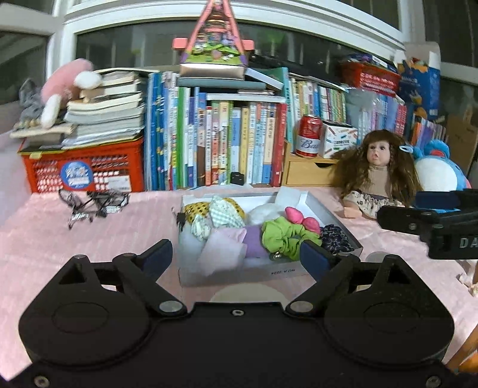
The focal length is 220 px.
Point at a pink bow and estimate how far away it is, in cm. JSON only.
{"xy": [302, 219], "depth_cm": 34.3}
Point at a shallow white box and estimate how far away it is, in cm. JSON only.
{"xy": [323, 209], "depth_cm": 45.7}
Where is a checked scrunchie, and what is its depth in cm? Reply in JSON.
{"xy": [224, 212], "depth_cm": 35.3}
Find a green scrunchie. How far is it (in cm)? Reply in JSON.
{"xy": [284, 236], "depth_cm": 32.7}
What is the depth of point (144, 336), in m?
0.04
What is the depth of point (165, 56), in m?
0.66
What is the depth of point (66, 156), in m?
0.43
